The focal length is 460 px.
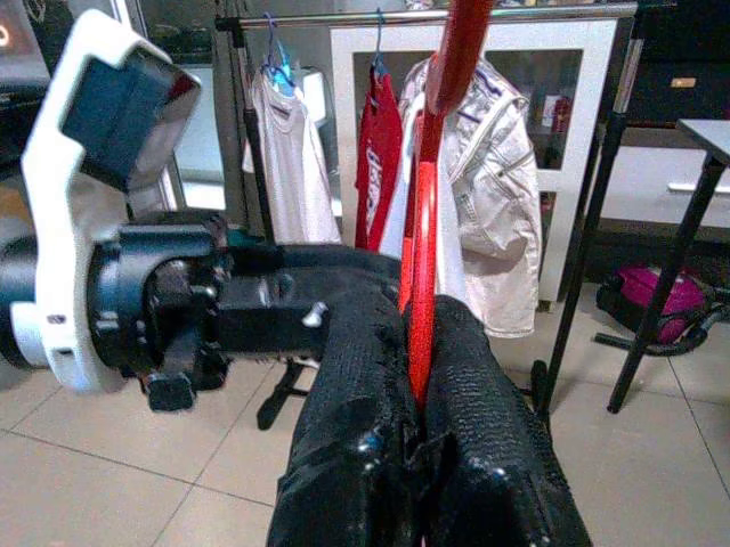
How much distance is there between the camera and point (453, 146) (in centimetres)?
83.0

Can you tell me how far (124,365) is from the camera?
14.7cm

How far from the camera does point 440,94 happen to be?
0.250 ft

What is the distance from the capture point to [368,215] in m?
0.90

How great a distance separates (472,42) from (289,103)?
2.790 ft

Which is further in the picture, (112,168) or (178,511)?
(178,511)

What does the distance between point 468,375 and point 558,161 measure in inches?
46.71

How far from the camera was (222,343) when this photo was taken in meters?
0.15

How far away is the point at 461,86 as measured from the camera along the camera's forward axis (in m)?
0.07

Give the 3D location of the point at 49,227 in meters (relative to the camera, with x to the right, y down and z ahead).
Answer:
(-0.090, -0.013, 0.131)

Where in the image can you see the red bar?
[423, 218]

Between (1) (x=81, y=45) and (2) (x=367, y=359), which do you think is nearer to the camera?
(2) (x=367, y=359)

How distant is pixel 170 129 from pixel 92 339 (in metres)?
0.07

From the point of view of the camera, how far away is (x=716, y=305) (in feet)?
3.95

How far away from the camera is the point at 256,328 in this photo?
0.14 metres

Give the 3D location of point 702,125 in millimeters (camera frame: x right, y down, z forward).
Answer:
(595, -255, 798)

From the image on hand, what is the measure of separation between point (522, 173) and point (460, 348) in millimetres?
724

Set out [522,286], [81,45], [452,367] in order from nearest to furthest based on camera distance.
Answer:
1. [452,367]
2. [81,45]
3. [522,286]
